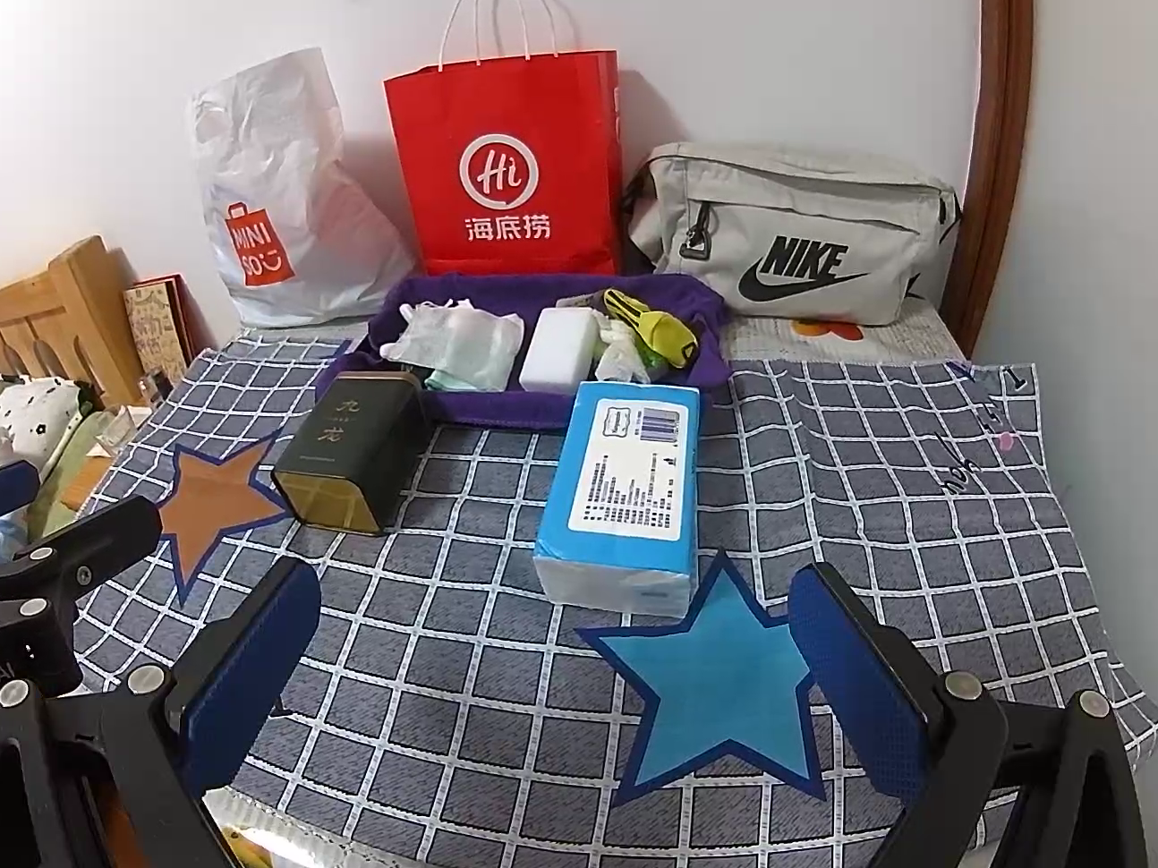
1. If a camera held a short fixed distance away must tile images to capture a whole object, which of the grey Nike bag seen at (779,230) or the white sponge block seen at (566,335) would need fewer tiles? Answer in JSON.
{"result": "the white sponge block"}
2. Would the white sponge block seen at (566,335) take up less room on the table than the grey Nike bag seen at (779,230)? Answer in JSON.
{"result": "yes"}
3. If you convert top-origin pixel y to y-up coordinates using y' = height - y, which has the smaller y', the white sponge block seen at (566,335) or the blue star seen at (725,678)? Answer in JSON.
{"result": "the blue star"}
